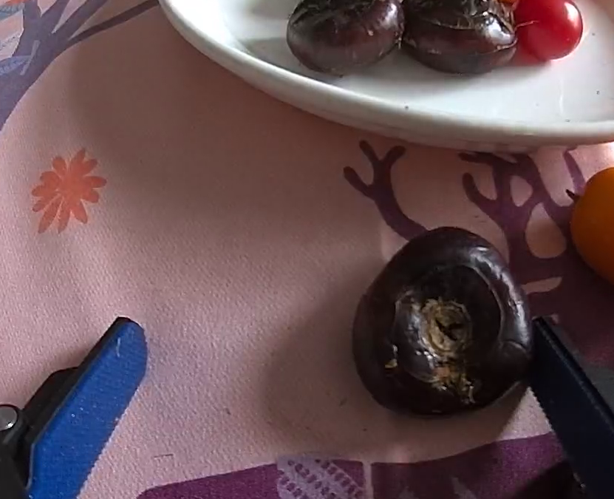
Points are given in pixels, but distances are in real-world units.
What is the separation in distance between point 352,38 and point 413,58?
1.23 inches

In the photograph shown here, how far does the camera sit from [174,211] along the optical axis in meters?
0.138

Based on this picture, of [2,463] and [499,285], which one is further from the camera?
[499,285]

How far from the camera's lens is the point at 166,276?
0.128 metres

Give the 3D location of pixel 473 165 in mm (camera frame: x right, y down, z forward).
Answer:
(55, -27, 141)

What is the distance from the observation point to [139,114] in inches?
6.31

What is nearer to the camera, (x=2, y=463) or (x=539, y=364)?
(x=2, y=463)

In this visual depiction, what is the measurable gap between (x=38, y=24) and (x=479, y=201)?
25.1 centimetres

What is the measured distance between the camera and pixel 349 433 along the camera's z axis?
10.5cm

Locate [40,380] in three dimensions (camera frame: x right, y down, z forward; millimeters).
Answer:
(-78, 40, 113)

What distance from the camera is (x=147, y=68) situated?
17.3cm

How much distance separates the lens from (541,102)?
0.471 feet

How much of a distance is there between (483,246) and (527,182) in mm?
49

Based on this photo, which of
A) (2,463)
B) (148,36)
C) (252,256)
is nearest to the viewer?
(2,463)

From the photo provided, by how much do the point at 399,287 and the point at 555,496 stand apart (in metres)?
0.071

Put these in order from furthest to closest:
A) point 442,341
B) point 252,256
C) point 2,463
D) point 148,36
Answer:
point 148,36 → point 252,256 → point 442,341 → point 2,463

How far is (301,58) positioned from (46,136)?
10.8 cm

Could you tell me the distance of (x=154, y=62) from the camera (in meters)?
0.175

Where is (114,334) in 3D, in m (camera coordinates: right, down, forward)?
(-0.048, 0.022, 0.104)

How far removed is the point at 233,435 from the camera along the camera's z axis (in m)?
0.106

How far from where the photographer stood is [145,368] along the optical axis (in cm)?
11.4

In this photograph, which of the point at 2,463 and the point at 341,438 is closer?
the point at 2,463

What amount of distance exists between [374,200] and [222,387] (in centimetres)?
7.0
